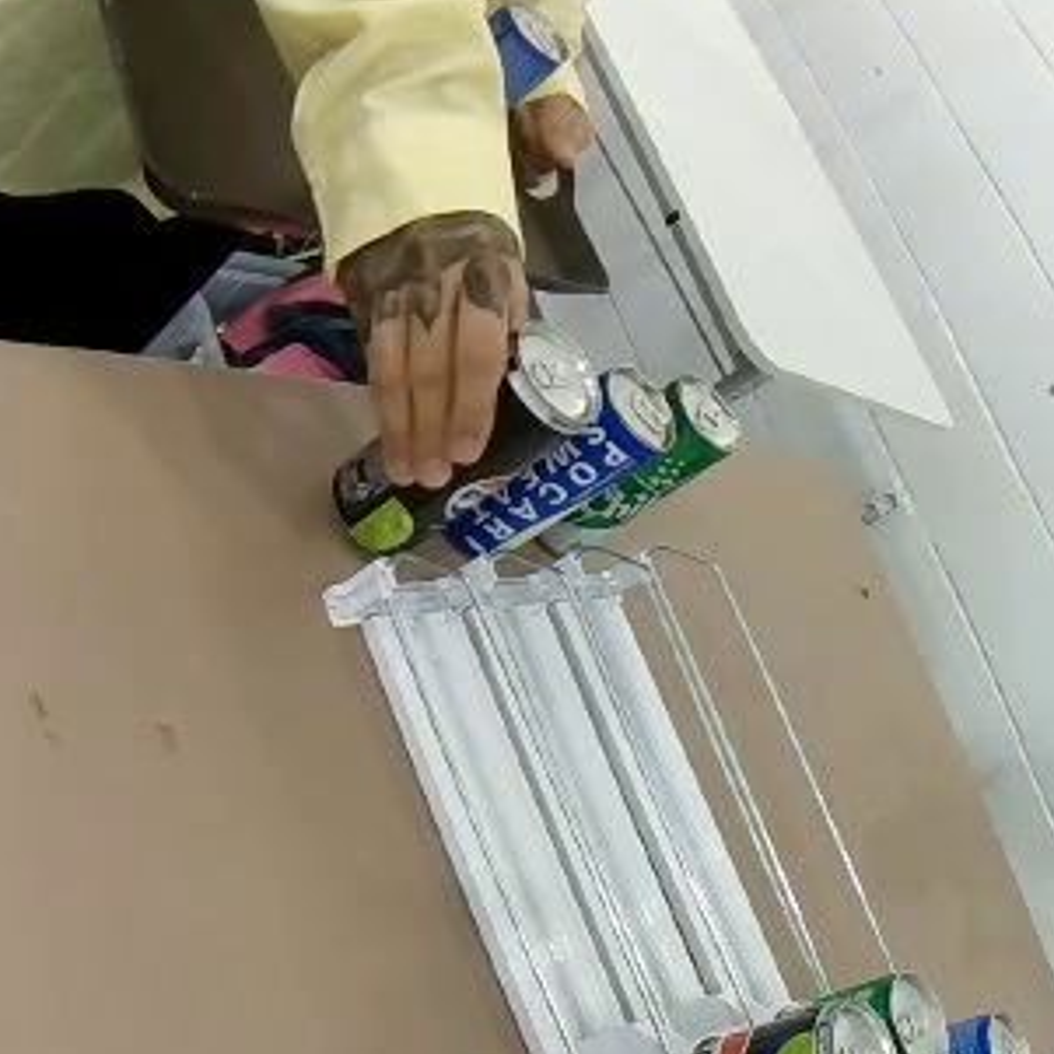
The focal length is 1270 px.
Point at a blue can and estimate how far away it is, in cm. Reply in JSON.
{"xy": [495, 516], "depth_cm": 62.7}
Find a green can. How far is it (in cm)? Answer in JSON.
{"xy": [705, 418], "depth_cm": 67.8}
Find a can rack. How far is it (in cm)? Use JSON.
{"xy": [590, 849], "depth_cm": 65.8}
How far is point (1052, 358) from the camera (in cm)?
205.3
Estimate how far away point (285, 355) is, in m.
1.74
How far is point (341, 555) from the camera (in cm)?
60.2
